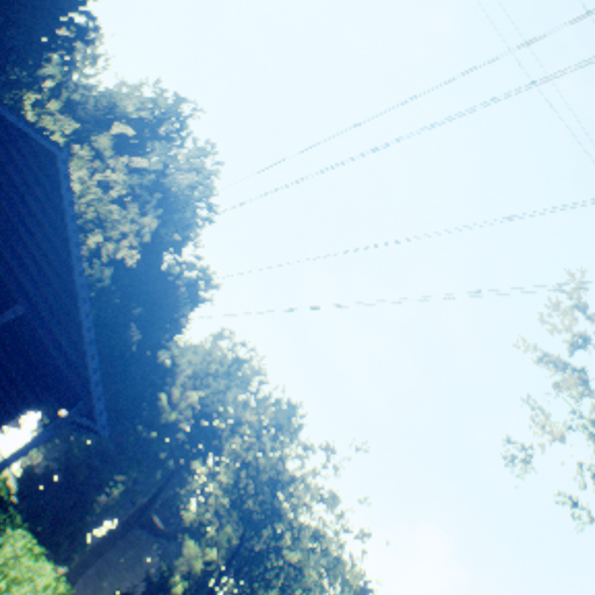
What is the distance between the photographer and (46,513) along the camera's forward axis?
83484 mm

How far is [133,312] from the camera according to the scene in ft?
208

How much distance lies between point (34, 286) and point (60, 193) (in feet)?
6.78

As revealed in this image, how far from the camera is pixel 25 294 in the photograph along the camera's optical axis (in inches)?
604

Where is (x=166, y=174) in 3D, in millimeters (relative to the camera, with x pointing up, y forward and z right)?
(14642, 75874, -14212)

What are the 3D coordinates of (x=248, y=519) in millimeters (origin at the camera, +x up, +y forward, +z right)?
(-17588, 63029, -3343)

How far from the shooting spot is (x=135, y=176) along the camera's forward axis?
6860cm

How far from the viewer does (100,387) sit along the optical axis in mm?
15383

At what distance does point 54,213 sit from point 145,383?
51.4 meters

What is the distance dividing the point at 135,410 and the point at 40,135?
2041 inches

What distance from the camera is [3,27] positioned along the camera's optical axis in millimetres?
53530

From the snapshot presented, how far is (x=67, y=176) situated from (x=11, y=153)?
4.21 ft

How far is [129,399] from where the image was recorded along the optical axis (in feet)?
221

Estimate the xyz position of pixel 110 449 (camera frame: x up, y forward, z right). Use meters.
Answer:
(-15.96, 87.91, -20.80)

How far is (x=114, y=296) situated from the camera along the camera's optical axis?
5970 centimetres

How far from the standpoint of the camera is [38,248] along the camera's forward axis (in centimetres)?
1542
